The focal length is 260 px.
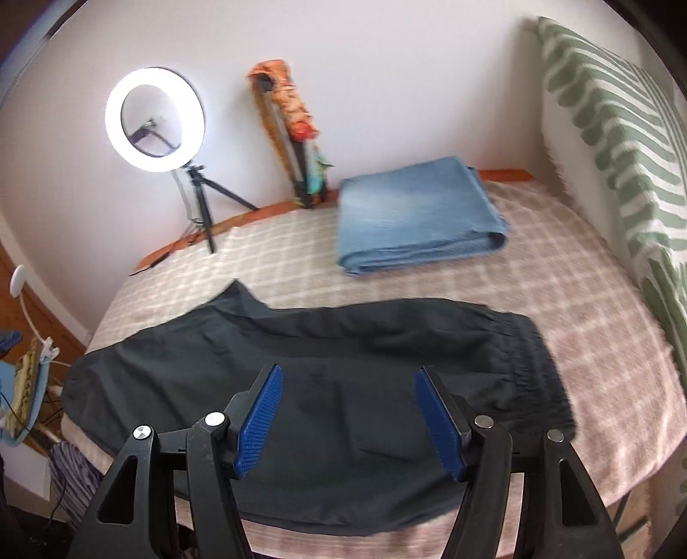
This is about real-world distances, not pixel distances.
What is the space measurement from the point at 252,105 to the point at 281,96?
0.134m

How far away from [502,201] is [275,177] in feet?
1.600

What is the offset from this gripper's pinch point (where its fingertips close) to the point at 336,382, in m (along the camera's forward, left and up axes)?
(0.121, 0.010, -0.048)

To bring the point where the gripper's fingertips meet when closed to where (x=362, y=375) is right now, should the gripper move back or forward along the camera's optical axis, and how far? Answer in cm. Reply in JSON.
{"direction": "forward", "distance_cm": 12.0}

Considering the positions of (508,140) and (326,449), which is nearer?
(326,449)

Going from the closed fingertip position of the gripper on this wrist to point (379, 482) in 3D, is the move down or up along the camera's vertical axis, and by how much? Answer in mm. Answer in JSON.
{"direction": "down", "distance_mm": 117}

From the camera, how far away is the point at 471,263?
0.320m

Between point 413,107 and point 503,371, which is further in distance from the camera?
point 413,107

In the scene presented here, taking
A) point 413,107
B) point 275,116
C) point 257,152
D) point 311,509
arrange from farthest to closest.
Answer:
point 257,152 → point 413,107 → point 275,116 → point 311,509

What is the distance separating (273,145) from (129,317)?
0.511 metres

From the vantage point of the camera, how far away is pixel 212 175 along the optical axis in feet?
1.766

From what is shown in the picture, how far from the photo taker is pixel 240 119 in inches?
17.39

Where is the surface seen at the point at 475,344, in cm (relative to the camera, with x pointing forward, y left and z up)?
(20.2, -11.0, -4.1)

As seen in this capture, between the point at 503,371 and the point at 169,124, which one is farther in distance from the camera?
the point at 169,124

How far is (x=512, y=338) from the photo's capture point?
19.5 centimetres

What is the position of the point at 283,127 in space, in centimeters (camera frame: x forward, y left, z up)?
(39.4, 11.3, 30.3)

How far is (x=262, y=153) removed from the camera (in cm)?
50.8

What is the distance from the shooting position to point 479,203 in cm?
33.8

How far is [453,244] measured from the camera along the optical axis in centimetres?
31.4

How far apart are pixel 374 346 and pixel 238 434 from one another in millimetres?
208

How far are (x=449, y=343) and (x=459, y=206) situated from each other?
236mm

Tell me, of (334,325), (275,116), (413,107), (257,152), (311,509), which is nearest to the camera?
(311,509)

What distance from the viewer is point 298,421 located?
232 mm

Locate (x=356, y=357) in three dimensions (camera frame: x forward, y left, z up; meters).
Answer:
(0.265, -0.011, -0.063)

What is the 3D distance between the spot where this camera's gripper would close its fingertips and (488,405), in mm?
132

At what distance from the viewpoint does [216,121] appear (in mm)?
436

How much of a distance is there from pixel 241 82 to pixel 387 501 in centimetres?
68.9
